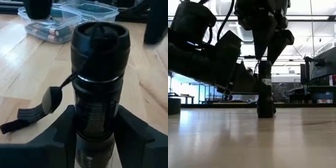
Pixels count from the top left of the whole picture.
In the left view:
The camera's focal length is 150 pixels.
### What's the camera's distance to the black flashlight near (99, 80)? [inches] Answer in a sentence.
The black flashlight near (99, 80) sits about 2.6 in away.

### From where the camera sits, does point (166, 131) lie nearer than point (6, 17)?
yep

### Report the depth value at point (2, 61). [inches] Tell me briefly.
Depth: 10.2 in.

